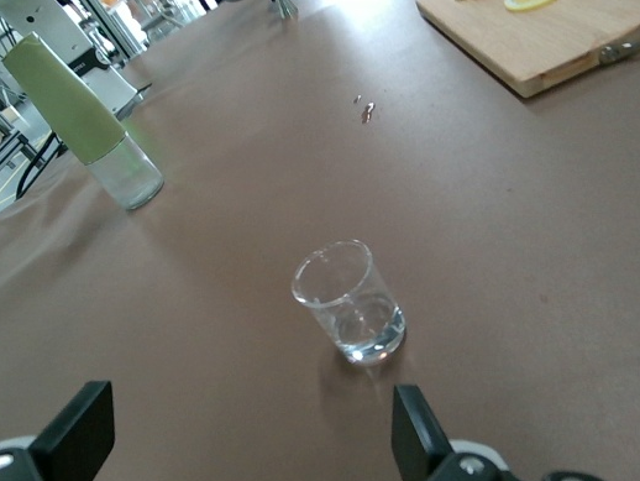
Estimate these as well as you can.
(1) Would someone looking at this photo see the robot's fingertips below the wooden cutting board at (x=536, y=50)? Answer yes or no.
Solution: yes
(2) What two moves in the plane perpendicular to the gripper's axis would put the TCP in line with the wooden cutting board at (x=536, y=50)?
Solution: 22.5 cm right, then 17.5 cm up
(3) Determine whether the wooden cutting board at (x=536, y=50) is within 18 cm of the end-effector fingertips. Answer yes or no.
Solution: no
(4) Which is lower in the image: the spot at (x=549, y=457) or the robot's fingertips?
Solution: the spot at (x=549, y=457)
